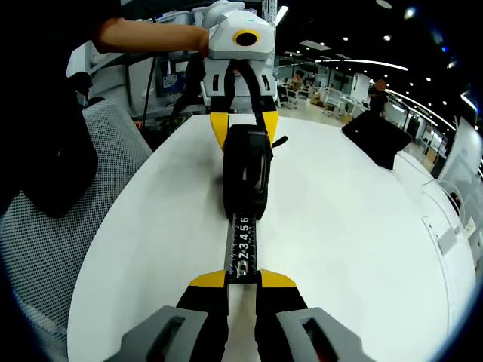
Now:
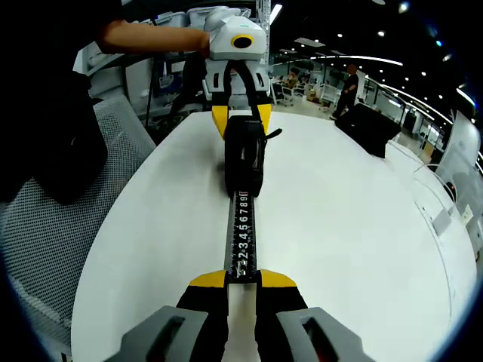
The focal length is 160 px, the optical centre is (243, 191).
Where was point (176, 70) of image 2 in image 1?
[179, 70]
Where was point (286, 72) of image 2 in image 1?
[291, 74]
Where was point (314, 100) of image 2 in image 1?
[318, 104]
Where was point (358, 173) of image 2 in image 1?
[367, 187]
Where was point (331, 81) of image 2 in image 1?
[336, 85]
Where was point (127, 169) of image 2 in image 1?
[122, 176]
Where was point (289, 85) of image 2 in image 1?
[293, 88]
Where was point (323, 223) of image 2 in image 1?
[329, 248]
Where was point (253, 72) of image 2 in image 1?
[259, 74]
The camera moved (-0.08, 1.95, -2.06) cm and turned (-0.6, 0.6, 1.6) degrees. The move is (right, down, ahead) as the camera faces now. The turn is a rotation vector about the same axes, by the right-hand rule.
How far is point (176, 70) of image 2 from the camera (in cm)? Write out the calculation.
Same point in image 1: (179, 70)
Lens distortion: too large to triangulate
Depth ≈ 174.9 cm
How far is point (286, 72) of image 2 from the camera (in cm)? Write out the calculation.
Same point in image 1: (291, 74)
Lens distortion: too large to triangulate
Depth ≈ 406.9 cm
